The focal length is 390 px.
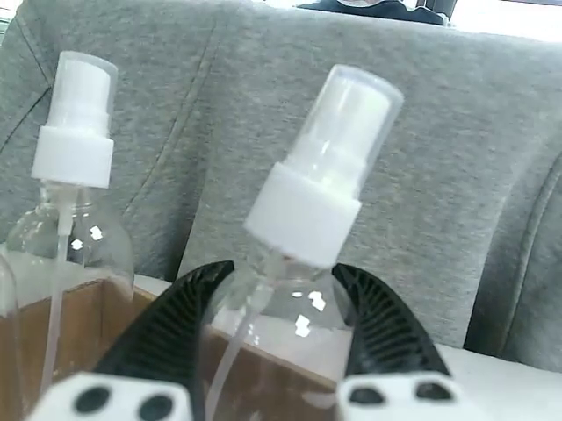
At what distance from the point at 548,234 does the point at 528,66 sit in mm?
100

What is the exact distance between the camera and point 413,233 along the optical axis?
0.750 feet

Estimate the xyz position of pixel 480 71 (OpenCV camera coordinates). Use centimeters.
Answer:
(9.4, -6.8, 19.4)

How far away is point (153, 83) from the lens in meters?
0.24

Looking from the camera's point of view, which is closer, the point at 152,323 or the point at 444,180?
the point at 152,323

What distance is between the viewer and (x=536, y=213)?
0.23 meters

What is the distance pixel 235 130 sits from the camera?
0.766 feet

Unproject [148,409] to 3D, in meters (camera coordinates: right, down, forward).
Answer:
(-0.024, 0.035, 0.070)

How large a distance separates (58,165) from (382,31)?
0.512 feet

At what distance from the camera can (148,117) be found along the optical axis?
0.811ft

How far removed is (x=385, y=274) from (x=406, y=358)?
15.9 centimetres

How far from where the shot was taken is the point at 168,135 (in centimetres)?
25.0

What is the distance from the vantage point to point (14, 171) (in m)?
0.29

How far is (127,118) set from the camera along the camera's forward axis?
25.0 centimetres

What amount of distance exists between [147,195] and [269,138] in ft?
0.32

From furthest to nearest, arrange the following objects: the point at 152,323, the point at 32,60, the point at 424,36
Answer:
the point at 32,60 > the point at 424,36 > the point at 152,323

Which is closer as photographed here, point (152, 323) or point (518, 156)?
point (152, 323)
